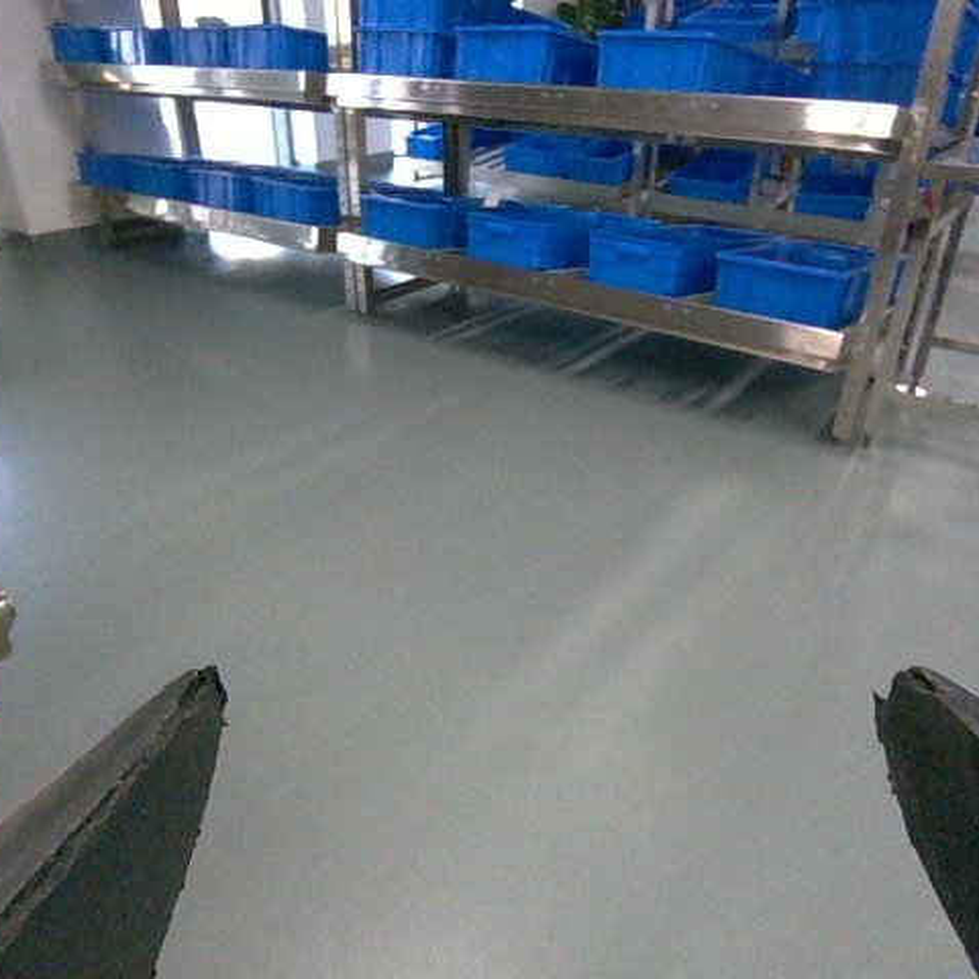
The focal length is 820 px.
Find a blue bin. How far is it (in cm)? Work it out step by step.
Pixel: (782, 280)
Opposite edges: (718, 272), (866, 291)
Size in the image = √((866 - 718)² + (291 - 272)²) = 149 px
Real size ≈ 40.9 cm
Depth = focal length × real size / size in the image = 820 × 40.9 / 149 = 225.1 cm
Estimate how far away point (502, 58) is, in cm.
241.3
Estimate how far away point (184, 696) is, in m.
0.091
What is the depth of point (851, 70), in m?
2.311
